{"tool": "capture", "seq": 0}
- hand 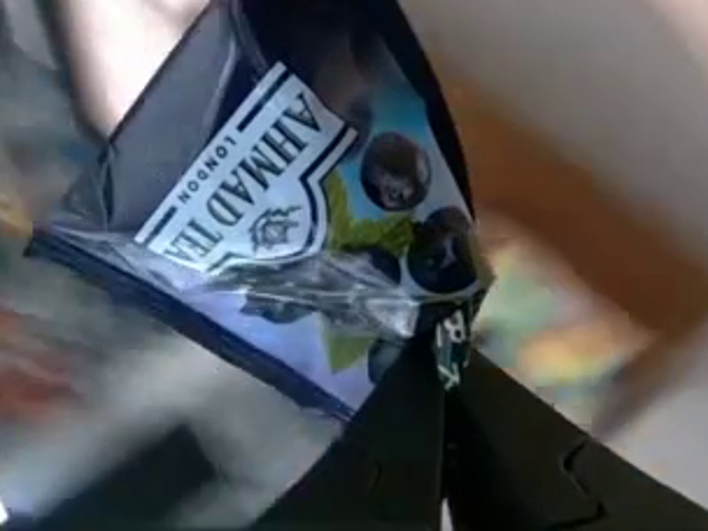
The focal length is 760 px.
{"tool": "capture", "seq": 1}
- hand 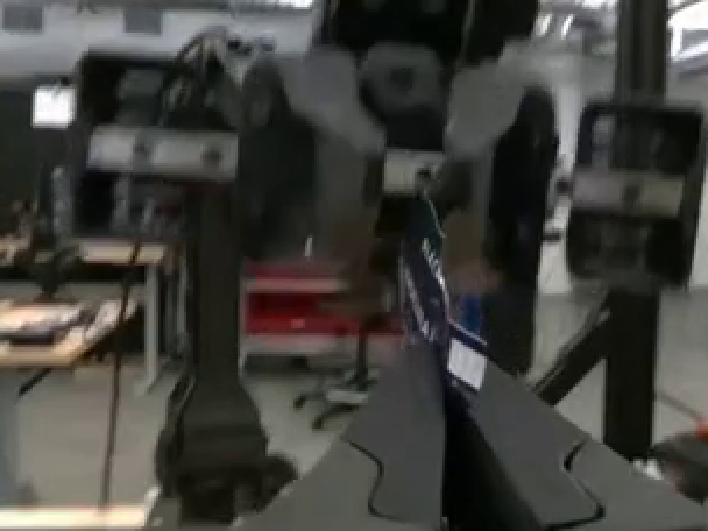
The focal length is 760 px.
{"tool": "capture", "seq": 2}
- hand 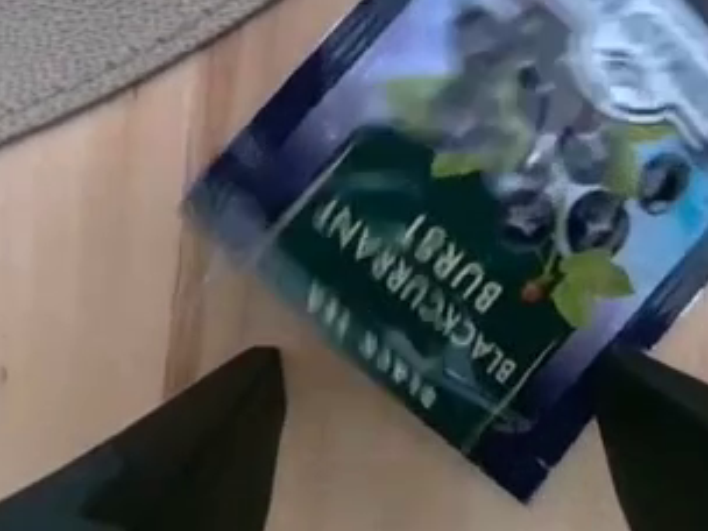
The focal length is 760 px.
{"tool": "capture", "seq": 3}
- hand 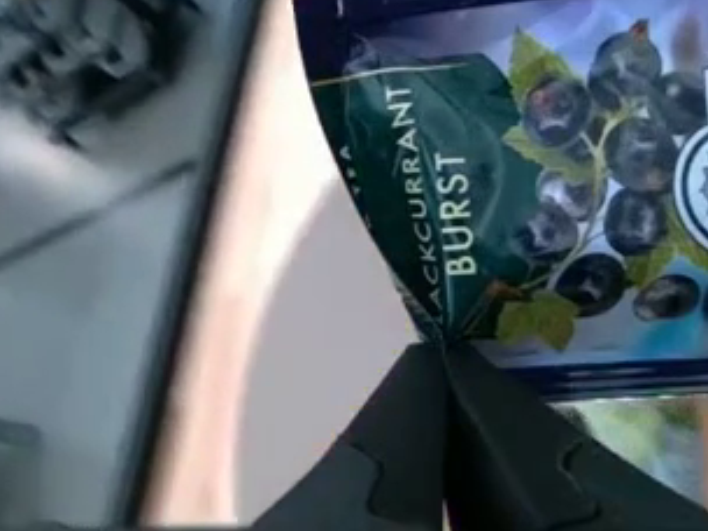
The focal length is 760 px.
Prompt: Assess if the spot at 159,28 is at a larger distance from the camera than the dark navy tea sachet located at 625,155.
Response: Yes

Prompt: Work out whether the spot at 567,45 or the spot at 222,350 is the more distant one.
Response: The spot at 222,350

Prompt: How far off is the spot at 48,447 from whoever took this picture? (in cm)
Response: 257.6 centimeters

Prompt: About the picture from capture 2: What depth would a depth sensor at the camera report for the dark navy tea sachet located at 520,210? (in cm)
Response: 10.4 centimeters

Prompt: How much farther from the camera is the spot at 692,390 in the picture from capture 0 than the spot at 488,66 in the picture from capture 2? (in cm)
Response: 17.1 centimeters

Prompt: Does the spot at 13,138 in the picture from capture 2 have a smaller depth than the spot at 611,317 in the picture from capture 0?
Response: Yes

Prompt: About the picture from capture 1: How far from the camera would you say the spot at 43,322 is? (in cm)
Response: 205.0 centimeters

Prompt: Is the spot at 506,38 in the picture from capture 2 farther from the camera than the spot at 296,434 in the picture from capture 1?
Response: No

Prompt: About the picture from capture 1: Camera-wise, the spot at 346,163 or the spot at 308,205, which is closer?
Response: The spot at 346,163

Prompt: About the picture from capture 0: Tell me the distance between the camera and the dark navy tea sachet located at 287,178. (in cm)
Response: 10.3 centimeters

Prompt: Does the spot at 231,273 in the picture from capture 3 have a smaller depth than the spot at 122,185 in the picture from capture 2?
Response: No

